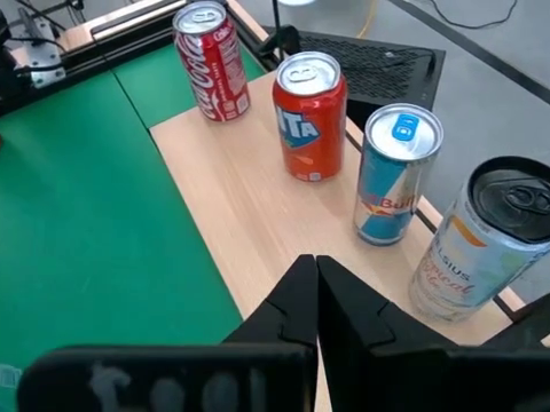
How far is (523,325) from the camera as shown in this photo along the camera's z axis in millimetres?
186

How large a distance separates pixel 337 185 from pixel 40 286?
355 mm

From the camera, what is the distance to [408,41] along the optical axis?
1.892 meters

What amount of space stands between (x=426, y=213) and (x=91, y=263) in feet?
1.251

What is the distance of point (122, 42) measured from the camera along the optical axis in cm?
64.7

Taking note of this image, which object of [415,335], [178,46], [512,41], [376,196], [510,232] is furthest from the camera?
[512,41]

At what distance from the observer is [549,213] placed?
188 mm

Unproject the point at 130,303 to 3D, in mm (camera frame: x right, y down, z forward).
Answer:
(-156, 106, 399)

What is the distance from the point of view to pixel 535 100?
5.134 feet

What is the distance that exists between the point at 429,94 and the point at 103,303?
2.723ft

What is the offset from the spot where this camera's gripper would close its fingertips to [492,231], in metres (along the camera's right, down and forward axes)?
(0.100, -0.006, 0.080)

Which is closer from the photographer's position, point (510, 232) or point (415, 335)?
point (415, 335)

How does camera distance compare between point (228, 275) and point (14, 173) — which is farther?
point (14, 173)

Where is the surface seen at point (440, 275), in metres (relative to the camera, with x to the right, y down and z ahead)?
(0.115, 0.048, 0.255)

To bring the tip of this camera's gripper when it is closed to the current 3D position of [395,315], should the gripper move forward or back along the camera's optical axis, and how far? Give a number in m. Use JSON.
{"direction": "back", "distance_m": 0.041}

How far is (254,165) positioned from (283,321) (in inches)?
14.36

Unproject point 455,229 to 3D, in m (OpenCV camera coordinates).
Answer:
(0.106, 0.014, 0.215)

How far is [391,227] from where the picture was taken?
0.320m

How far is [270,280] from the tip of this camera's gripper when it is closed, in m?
0.241

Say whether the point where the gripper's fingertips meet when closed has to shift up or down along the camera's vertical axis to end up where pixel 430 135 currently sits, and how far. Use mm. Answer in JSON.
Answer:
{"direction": "up", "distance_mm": 67}

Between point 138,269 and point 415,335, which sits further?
point 138,269

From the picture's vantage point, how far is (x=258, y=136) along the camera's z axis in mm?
448

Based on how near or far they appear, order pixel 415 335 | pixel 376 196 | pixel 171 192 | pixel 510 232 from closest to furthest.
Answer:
pixel 415 335
pixel 510 232
pixel 376 196
pixel 171 192

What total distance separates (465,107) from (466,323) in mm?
1534

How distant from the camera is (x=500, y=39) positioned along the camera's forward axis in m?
1.815

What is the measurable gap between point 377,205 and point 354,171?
11.3cm

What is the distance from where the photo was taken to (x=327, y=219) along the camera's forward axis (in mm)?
372
